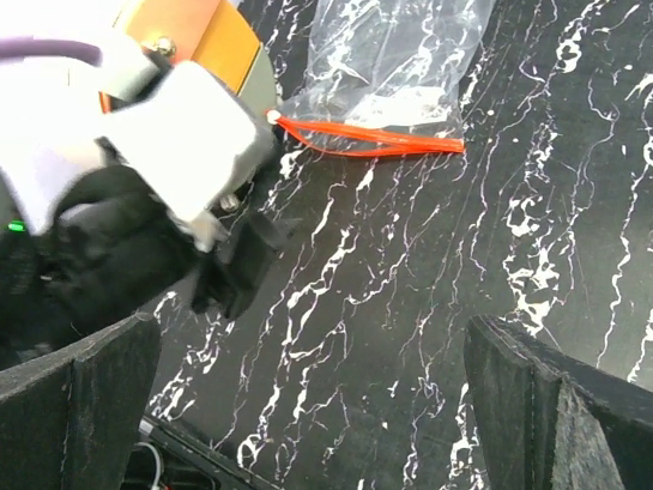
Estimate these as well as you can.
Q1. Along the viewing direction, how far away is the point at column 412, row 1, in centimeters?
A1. 69.2 cm.

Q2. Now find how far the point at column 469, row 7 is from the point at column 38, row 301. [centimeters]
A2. 60.4 cm.

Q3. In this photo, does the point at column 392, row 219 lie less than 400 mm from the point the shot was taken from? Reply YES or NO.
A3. NO.

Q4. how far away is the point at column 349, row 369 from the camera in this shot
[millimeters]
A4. 517 mm.

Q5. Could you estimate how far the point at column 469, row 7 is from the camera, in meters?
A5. 0.639 m.

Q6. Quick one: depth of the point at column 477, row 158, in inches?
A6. 21.5 in.

